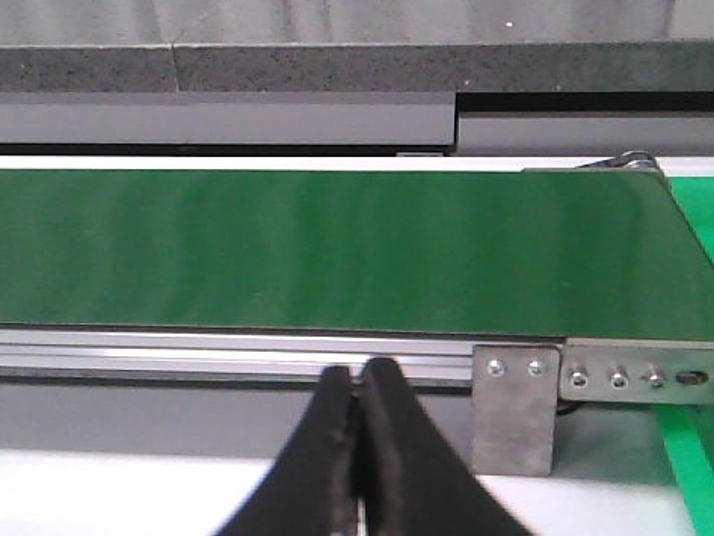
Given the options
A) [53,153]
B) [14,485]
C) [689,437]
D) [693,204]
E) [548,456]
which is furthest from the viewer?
[53,153]

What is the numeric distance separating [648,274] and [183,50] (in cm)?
39.1

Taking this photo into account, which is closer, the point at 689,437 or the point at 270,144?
the point at 689,437

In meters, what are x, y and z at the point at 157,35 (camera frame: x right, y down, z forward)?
(-0.161, -0.188, 0.588)

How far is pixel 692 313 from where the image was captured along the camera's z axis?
0.303 meters

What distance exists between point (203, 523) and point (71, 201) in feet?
0.644

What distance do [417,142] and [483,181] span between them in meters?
0.199

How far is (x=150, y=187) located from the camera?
0.423m

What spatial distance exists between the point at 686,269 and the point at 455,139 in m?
0.292

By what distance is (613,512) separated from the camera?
31.0 centimetres

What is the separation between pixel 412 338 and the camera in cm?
30.1

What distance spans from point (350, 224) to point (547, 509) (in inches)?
6.29

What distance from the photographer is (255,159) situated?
610 mm

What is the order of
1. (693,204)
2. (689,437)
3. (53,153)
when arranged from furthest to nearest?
(53,153) → (693,204) → (689,437)

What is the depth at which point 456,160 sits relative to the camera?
1.931ft

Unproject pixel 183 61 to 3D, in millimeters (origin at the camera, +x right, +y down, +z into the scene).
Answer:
(-135, -161, 567)

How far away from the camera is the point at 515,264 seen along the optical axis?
0.340 m

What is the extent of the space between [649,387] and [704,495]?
41 millimetres

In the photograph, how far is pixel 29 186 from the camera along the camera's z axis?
0.433 m

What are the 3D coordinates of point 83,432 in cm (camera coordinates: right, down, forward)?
(-13.2, 7.9, 36.7)

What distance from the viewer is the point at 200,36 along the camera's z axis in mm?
578

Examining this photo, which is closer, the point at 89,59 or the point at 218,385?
the point at 218,385

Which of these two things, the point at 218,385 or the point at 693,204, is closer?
the point at 218,385
